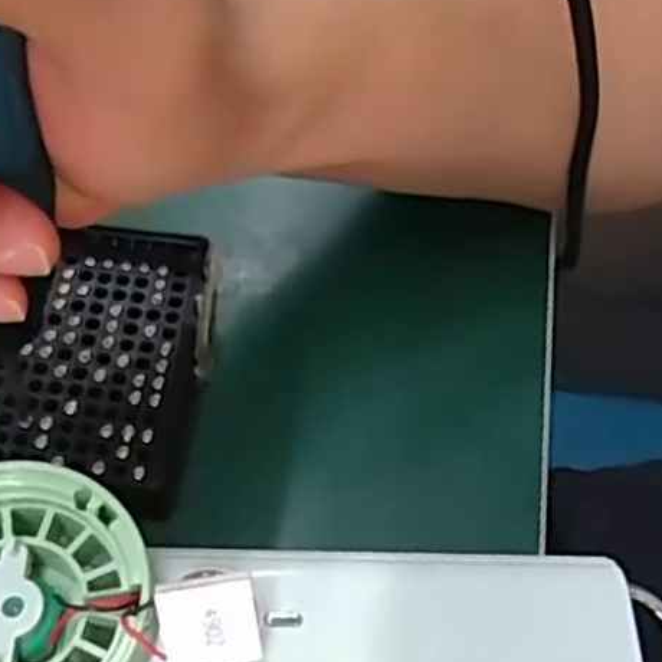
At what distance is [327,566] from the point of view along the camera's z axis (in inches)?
8.93

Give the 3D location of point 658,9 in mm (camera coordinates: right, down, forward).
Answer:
(101, -99, 308)

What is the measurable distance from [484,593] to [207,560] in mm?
66

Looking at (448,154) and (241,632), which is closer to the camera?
(241,632)

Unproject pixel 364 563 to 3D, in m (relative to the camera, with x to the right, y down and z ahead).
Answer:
(0.008, 0.056, 0.229)

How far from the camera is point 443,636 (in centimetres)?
22.0

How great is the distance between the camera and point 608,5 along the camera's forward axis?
1.002ft

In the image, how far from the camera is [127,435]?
272mm

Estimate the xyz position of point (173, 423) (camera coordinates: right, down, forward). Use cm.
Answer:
(-4.7, 2.7, 27.8)

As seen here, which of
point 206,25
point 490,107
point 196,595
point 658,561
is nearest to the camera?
point 206,25

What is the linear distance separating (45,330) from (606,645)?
0.18 meters

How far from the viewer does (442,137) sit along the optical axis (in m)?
0.27

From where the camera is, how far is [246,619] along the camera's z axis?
19.7 centimetres

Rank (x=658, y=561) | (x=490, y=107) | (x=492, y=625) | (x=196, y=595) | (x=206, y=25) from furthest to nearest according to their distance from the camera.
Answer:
(x=658, y=561) > (x=490, y=107) > (x=492, y=625) > (x=196, y=595) > (x=206, y=25)

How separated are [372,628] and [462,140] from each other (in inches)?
5.49

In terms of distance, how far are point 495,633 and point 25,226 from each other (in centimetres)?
13.9

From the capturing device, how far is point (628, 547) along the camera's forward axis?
1.303 feet

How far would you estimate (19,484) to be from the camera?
21.6 cm

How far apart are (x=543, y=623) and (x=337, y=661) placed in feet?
0.16

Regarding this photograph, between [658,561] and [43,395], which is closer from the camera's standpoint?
[43,395]

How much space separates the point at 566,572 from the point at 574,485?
0.17m

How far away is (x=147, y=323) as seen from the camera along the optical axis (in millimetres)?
293

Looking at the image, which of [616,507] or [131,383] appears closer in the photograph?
[131,383]
